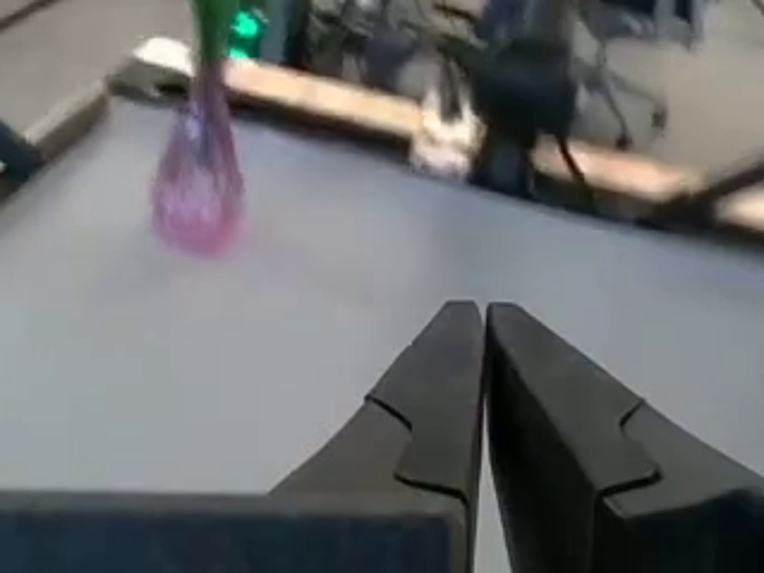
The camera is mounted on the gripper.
Q1. I'm curious, is the pink vase at (197,190) narrower than 100 mm? (yes/no)
A1. yes

Q2. Right or left? Which way must the pink vase at (197,190) be moved for it to appear horizontally centred in the photo?
A2. right

